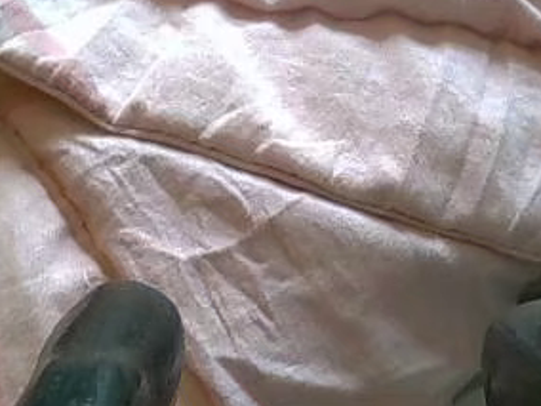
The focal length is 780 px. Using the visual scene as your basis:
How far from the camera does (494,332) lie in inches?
3.94

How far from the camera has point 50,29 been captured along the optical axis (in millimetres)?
174

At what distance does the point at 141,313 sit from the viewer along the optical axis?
94 mm

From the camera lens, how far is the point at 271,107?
0.173m

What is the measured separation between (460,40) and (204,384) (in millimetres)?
100

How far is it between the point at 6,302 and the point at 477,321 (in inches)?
4.13

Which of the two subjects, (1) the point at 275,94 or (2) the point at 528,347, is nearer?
(2) the point at 528,347

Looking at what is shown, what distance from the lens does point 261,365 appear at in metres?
0.157

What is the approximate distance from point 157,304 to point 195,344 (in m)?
0.058

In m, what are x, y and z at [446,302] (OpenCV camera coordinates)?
(0.040, 0.023, 0.172)

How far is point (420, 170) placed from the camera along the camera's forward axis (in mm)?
170

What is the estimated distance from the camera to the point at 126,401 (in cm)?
6.9

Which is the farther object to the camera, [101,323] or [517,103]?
[517,103]

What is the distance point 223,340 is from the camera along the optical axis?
0.512ft

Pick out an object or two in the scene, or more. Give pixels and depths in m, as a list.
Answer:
- quilt (330, 121): 0.174 m

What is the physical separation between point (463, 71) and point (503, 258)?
4.4 cm

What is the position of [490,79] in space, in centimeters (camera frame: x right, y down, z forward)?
(5.1, -2.8, 18.1)

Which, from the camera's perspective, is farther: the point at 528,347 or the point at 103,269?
the point at 103,269
